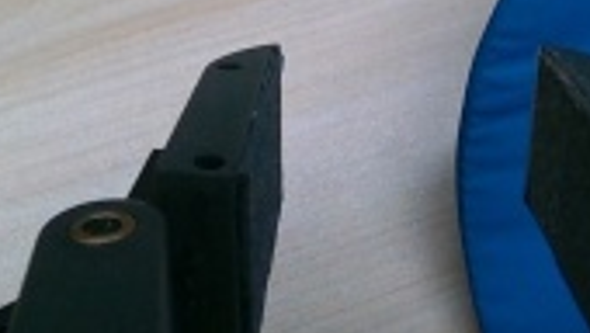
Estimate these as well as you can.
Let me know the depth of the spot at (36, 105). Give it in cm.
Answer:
16.0
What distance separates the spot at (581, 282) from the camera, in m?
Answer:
0.091
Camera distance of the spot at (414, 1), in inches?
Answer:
6.8
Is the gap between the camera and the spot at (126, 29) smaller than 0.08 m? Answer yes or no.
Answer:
No.
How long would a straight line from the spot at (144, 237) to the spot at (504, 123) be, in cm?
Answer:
7.1
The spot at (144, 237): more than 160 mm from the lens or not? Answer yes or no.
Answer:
No.
